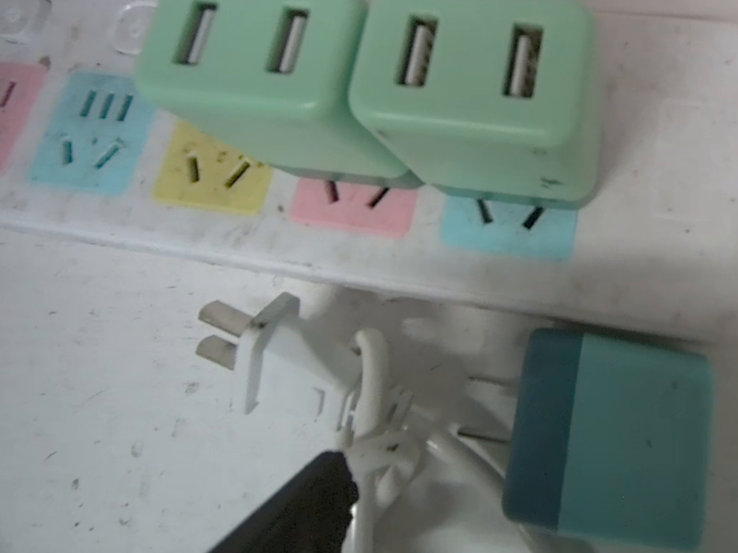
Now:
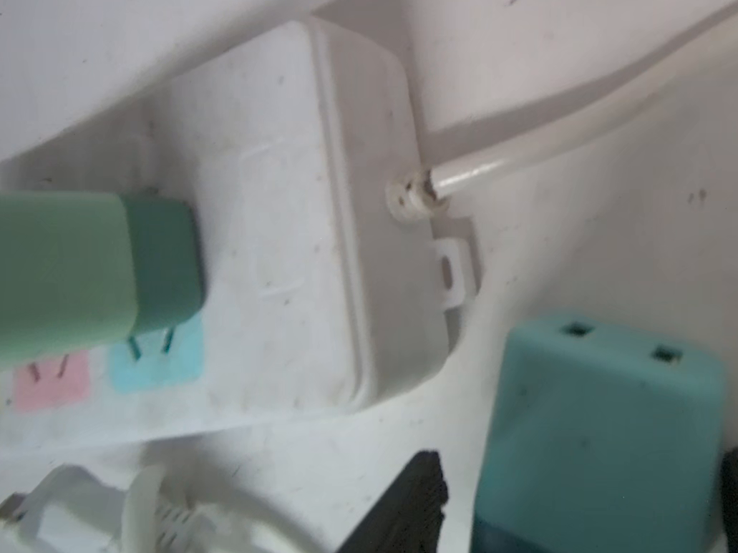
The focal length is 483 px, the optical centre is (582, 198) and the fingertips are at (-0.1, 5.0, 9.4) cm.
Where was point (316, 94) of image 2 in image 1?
out of view
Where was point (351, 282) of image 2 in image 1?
out of view
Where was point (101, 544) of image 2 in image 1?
[322, 384]
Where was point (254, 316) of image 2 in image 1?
[645, 230]
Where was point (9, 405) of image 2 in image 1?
[280, 211]
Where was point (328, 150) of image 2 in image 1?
out of view
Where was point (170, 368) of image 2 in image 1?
[529, 242]
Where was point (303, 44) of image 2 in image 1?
out of view
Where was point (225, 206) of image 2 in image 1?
[636, 132]
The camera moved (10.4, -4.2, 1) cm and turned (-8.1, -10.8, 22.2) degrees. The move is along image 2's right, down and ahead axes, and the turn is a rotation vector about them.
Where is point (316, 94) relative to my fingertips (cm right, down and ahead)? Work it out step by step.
Match in image 1: out of view, so can't triangulate
Depth ~ 9.8 cm
Right of the camera = (x - centre x) * depth / focal length = (316 - 582) * 9.8 / 483 = -5.4 cm
Down from the camera = (y - centre y) * depth / focal length = (94 - 198) * 9.8 / 483 = -2.1 cm
From the fingertips = (right, down, depth) - fingertips = (-5.4, -2.1, 9.8) - (-0.1, 5.0, 9.4) = (-5.3, -7.1, 0.4) cm
Between the fingers? no
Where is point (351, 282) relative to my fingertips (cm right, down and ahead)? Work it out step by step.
Match in image 1: out of view, so can't triangulate
Depth ~ 9.5 cm
Right of the camera ~ -4.5 cm
Down from the camera ~ 1.5 cm
From the fingertips = (right, down, depth) - fingertips = (-4.5, 1.5, 9.5) - (-0.1, 5.0, 9.4) = (-4.4, -3.5, 0.1) cm
Between the fingers? no
